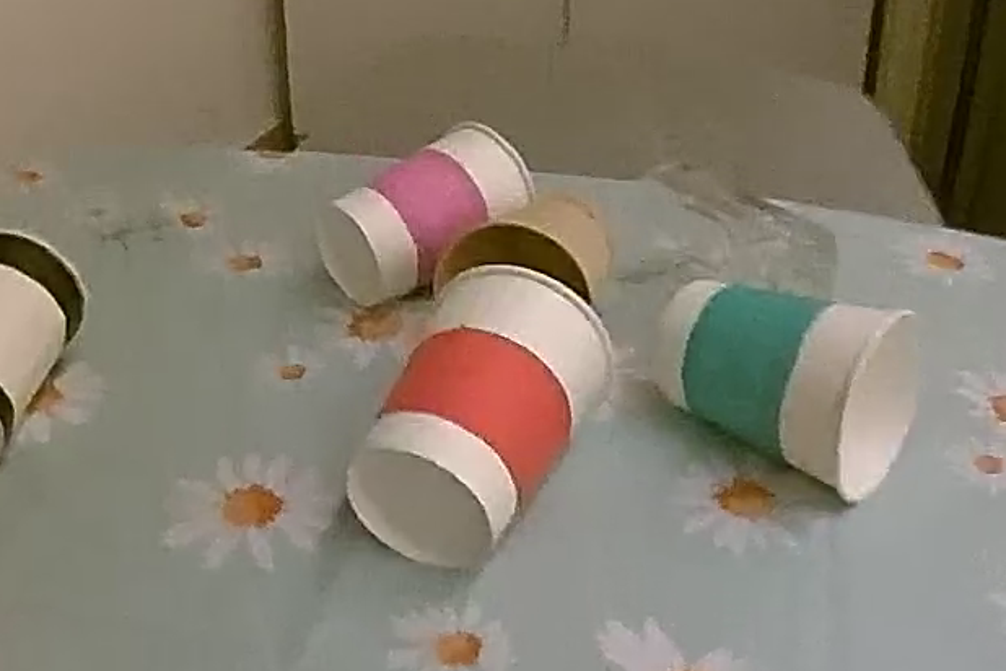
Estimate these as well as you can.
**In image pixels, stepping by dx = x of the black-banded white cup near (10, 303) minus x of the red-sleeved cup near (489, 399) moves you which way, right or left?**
Left.

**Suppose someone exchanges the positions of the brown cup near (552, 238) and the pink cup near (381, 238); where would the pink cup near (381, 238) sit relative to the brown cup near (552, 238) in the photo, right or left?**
Right.

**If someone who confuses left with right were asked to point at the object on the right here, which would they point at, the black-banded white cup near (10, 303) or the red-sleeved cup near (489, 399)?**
The black-banded white cup.

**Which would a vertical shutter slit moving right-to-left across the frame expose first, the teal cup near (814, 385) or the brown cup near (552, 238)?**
The teal cup.

